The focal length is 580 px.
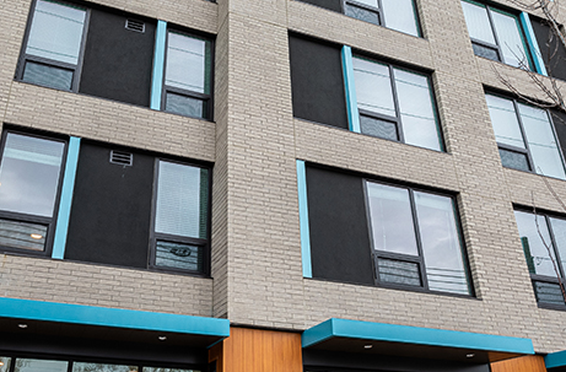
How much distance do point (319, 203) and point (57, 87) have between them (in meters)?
4.84

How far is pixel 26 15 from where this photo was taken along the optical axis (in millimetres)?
9376

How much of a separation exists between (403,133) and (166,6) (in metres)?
5.20

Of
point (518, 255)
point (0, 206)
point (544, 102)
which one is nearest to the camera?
point (0, 206)

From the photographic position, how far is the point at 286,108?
33.9ft

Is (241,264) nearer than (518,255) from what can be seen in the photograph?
Yes

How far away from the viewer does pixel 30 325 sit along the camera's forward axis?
7033mm

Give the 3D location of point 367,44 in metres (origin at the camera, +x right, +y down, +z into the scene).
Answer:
(1.68, -2.88, 12.20)

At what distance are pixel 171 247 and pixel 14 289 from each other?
2.45m

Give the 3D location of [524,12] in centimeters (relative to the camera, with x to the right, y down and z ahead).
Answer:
(597, -431, 1540)

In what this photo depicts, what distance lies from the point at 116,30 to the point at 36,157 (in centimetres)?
304

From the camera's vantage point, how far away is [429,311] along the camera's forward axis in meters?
9.93

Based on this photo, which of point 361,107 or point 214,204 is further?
point 361,107

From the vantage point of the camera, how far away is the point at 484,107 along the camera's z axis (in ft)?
41.9

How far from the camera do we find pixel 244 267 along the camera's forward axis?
8608 mm

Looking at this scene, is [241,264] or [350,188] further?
[350,188]

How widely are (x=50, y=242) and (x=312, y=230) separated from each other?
13.7 ft

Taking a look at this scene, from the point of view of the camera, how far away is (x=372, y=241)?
10.1 m

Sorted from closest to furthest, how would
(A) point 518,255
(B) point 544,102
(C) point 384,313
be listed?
1. (C) point 384,313
2. (A) point 518,255
3. (B) point 544,102

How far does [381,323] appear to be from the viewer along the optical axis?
854cm

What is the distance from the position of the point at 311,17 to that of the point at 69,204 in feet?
20.2

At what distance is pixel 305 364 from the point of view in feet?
28.5

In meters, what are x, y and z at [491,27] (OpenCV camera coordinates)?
(4.94, -3.79, 14.68)
